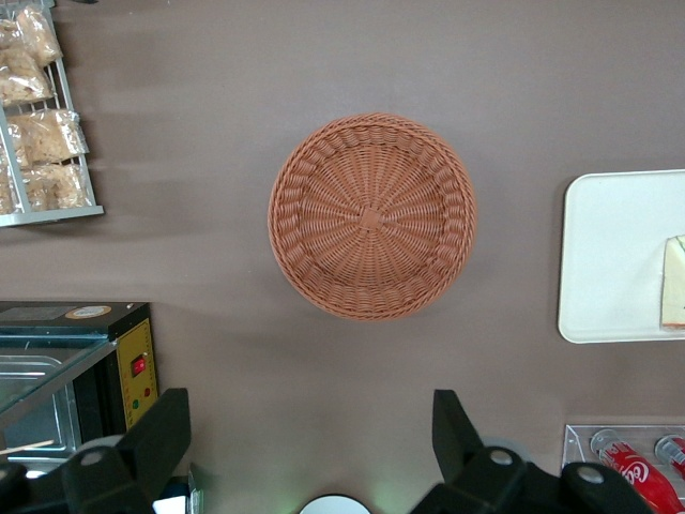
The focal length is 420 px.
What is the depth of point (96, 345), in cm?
55.3
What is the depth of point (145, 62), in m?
0.605
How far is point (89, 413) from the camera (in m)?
0.581
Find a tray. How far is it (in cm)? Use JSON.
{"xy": [610, 257], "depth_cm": 63.4}
